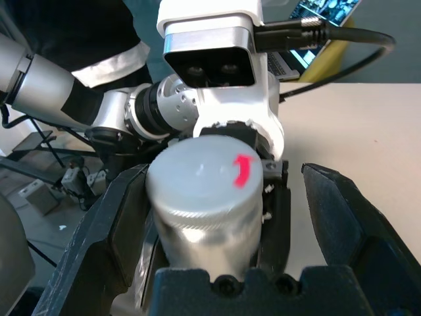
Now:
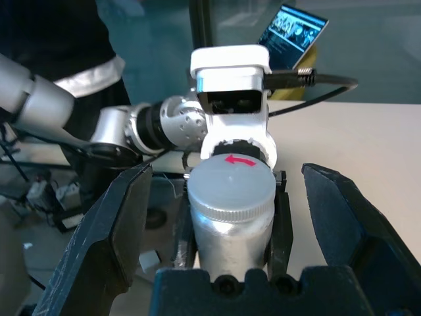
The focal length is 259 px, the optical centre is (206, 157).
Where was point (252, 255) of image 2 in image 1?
[231, 260]
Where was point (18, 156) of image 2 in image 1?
[55, 143]
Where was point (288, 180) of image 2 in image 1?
hidden
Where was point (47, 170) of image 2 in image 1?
[80, 157]
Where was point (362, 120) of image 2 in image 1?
[407, 104]
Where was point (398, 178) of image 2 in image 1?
out of view
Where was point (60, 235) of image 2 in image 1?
hidden
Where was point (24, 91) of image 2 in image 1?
[19, 70]
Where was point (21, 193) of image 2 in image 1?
[56, 178]
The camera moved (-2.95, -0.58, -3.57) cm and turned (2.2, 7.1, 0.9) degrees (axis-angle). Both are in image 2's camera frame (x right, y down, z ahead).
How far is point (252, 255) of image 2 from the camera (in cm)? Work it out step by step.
In image 1: (231, 260)
Lens distortion: small
With the camera's turn undone = (231, 260) rotated by (-2.2, -7.1, -0.9) degrees = (201, 271)
Parallax in x = 201 − 252 = -51 px
Pixels from centre = 201 − 206 = -5 px
Depth = (focal length × move right − pixels from centre × move ahead) / parallax = (259 × (-2.95) − (-5) × (-3.57)) / (-51) = (-764.05 − 17.85) / (-51) = -781.9 / (-51) = 15.3 cm
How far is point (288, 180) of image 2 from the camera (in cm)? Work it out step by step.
In image 1: hidden, so can't triangulate
Estimated depth ≈ 44.5 cm
